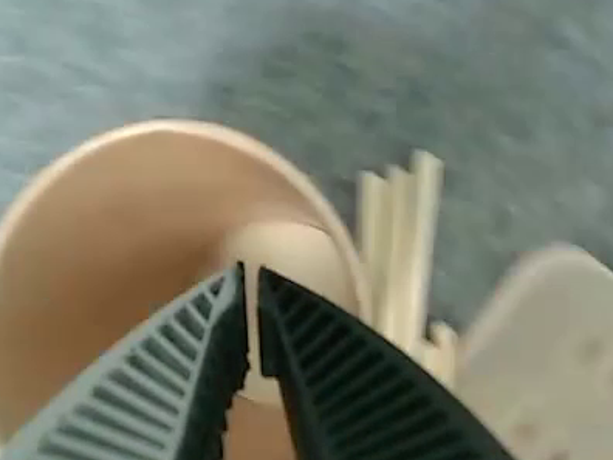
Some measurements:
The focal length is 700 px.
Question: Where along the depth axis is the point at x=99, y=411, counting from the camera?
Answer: 9.5 centimetres

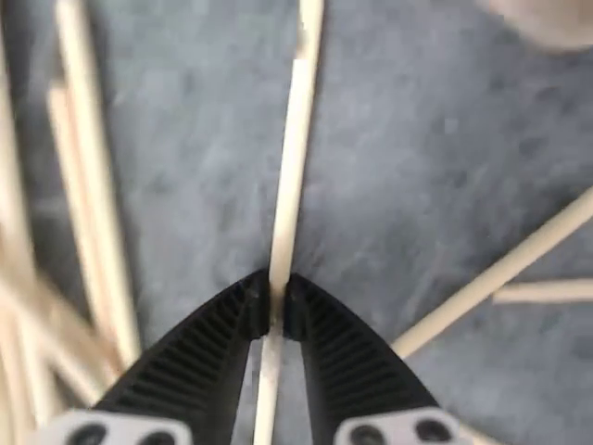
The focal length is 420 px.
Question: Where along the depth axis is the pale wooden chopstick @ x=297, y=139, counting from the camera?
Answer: 11.2 centimetres

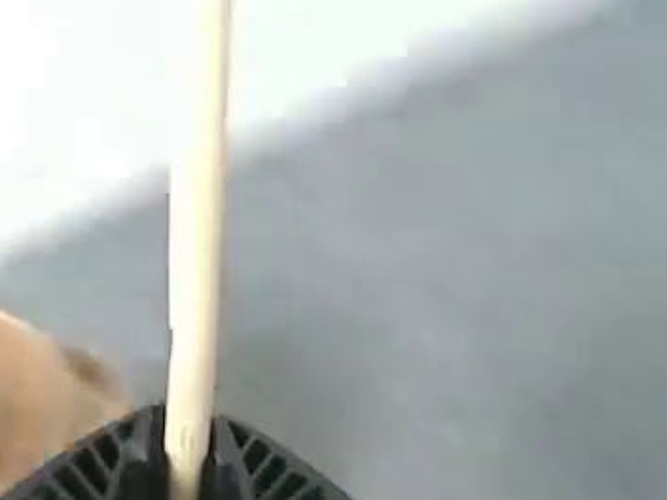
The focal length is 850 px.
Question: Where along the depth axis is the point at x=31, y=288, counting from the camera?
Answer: 52.1 centimetres

